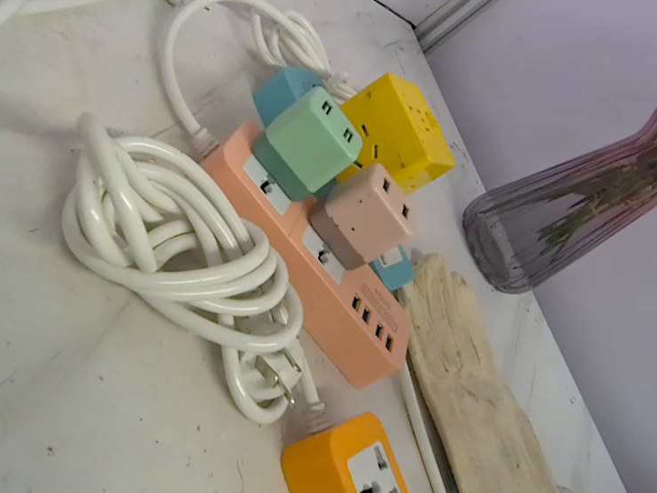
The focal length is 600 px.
Width of the teal plug seen at [308, 144] greater than 7.5 centimeters? Answer yes or no.
No
Kindly provide the distance between the orange power strip seen at [355, 318] and the teal plug seen at [308, 144]. (Unit: cm)
Roughly 9.5 centimeters
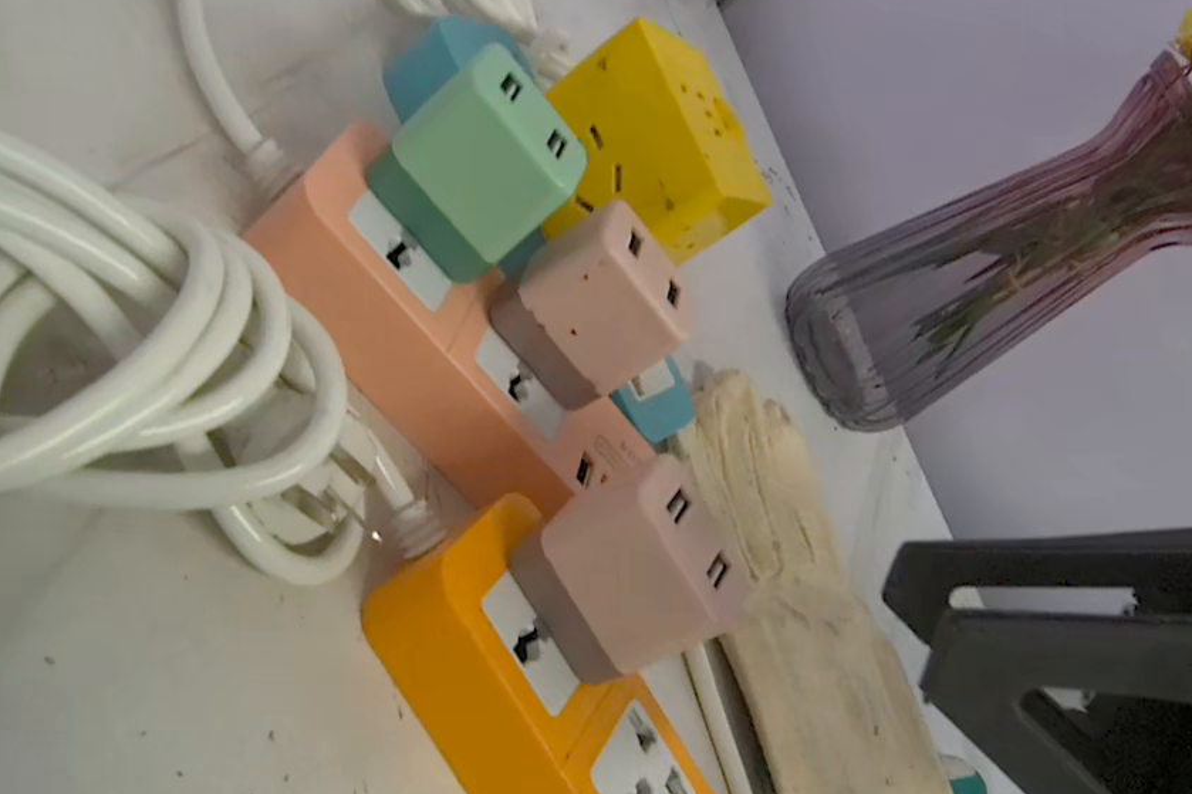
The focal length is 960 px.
Width of the plug seen at [600, 310] greater than 4 centimeters? Answer yes or no.
Yes
